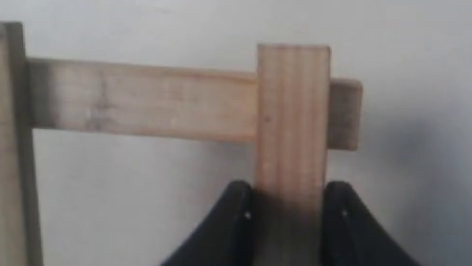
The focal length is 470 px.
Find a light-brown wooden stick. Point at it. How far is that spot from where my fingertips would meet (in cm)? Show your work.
Where the fingertips would meet: pixel (290, 218), depth ≈ 12.0 cm
Light-brown wooden stick: pixel (292, 73), depth ≈ 9.9 cm
Ahead = object depth − fingertip depth = 9.9 − 12.0 = -2.1 cm
Right of the fingertips ≈ 0.1 cm
Down from the fingertips ≈ -3.6 cm
Straight-line distance = √(ahead² + right² + down²) = √((-2.1)² + 0.1² + (-3.6)²) = 4.2 cm
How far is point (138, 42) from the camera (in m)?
0.179
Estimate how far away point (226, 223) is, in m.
0.088
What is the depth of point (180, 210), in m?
0.180
